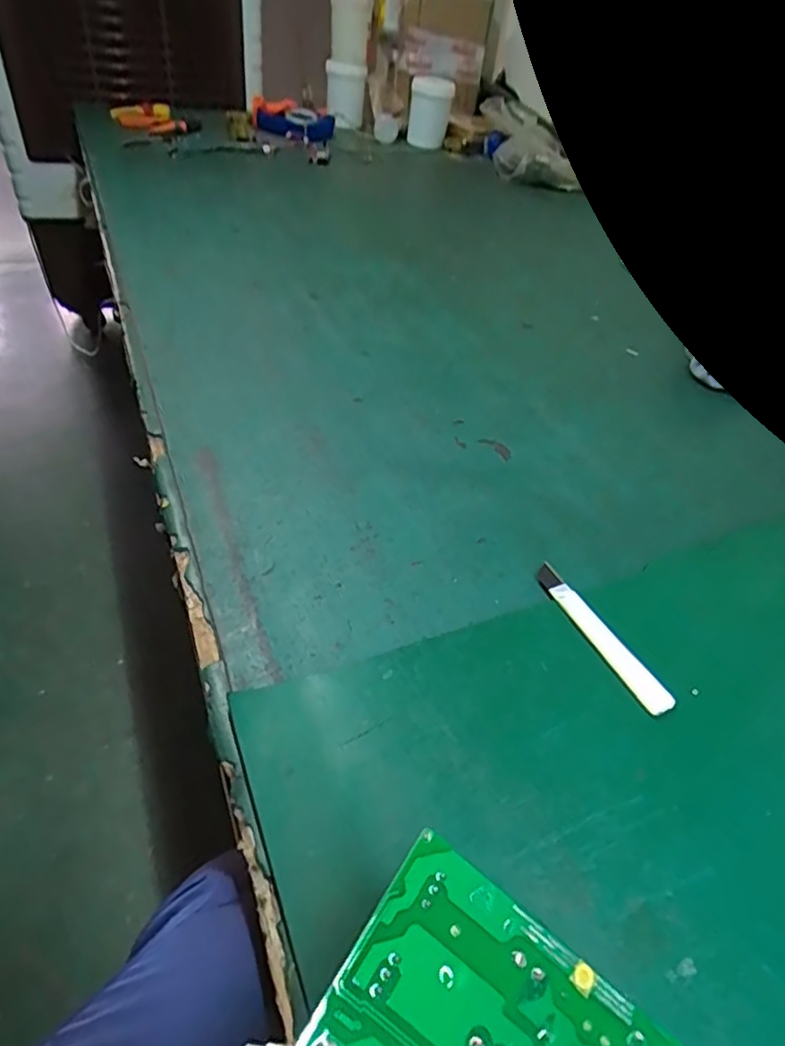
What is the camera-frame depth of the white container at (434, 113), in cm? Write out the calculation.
Edges: (434, 75), (426, 150)
Real size across the view ≈ 19.9 cm
Size in the image = √((434 − 426)² + (150 − 75)²) = 75 px
Focal length ≈ 610 px
Depth = focal length × real size / size in the image = 610 × 19.9 / 75 = 161.9 cm
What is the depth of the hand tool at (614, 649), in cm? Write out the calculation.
Edges: (539, 569), (668, 713)
Real size across the view ≈ 14.6 cm
Size in the image = √((668 − 539)² + (713 − 569)²) = 193 px
Depth = focal length × real size / size in the image = 610 × 14.6 / 193 = 46.1 cm
